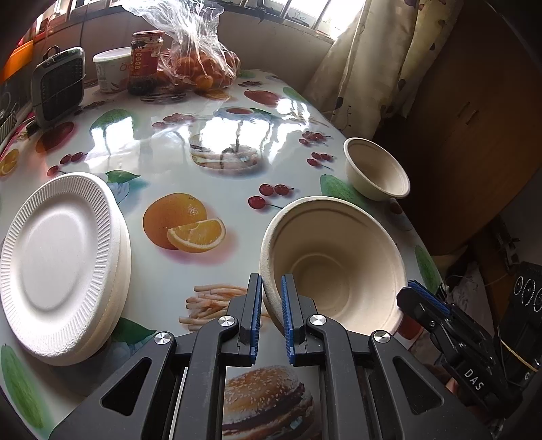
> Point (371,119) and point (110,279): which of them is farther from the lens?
Point (371,119)
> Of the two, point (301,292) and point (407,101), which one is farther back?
Point (407,101)
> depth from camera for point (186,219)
Approx. 7.5 inches
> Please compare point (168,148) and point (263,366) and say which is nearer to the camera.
Point (263,366)
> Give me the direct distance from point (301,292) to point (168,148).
Approx. 9.1 inches
